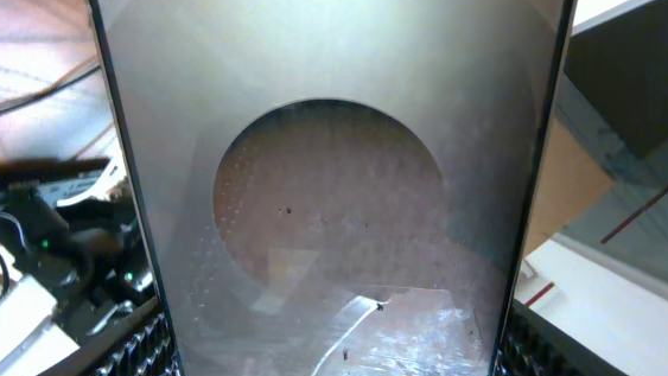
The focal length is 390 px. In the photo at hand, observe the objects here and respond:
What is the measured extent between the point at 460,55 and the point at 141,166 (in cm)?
6.5

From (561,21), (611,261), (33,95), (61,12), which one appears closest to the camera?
(561,21)

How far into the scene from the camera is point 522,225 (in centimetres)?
7.9

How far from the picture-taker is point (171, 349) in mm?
89

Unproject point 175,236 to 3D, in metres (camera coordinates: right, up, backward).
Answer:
(-0.034, -0.010, -0.083)

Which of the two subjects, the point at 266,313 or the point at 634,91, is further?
the point at 634,91

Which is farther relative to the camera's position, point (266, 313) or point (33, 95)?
point (33, 95)

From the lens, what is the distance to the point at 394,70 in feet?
0.23

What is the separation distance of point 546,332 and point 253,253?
0.06 metres

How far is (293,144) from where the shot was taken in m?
0.08

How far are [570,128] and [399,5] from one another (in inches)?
40.05

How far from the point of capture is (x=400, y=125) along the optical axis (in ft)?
0.24

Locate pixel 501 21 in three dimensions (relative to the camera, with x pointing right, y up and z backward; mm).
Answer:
(29, 28, -64)

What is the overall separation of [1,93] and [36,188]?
0.449 ft

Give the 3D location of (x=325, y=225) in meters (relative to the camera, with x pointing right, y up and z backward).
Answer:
(-0.002, -0.008, -0.082)

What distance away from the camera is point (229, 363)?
0.10 m

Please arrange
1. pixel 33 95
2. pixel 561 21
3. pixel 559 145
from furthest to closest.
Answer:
pixel 559 145 → pixel 33 95 → pixel 561 21

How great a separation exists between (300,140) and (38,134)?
0.49 m

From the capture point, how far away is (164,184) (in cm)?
7.9

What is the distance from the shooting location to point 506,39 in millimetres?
65

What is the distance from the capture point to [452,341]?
0.292ft

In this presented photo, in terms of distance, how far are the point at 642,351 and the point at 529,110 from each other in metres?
1.95

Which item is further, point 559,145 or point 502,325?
point 559,145
